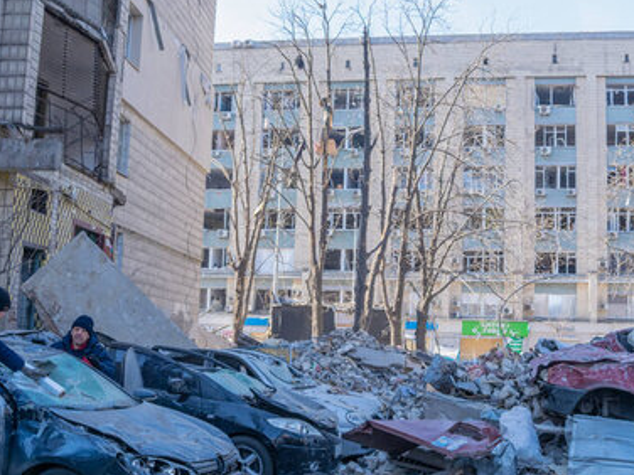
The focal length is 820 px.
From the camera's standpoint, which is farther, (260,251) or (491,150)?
(260,251)

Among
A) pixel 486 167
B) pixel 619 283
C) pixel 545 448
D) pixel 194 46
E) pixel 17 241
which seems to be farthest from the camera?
pixel 619 283

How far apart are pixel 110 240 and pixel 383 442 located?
10783 mm

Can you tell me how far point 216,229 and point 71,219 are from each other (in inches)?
1443

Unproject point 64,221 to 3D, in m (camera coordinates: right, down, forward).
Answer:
(-4.52, -0.28, 14.97)

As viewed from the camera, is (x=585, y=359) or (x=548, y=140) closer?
(x=585, y=359)

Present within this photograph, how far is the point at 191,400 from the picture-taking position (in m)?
8.89

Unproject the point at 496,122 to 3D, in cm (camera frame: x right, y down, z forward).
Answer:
(1080, -695, 4867)

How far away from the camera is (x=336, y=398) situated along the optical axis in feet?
43.3

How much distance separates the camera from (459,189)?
3675cm

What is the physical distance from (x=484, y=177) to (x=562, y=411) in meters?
30.5

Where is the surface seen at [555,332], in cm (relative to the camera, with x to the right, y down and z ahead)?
(1340, 535, 4499)

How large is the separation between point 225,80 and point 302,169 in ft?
25.6

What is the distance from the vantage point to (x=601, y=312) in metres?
45.2

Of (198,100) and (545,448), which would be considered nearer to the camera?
(545,448)

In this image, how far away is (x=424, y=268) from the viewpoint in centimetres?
3034

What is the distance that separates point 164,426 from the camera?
6.61 metres

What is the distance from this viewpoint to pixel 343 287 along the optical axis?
160 feet

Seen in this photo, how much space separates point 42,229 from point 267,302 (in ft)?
119

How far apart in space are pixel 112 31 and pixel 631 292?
119ft

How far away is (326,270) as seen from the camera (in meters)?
49.3

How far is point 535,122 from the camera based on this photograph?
160 ft

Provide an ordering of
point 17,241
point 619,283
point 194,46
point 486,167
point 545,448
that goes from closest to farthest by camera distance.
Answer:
point 545,448 → point 17,241 → point 194,46 → point 486,167 → point 619,283
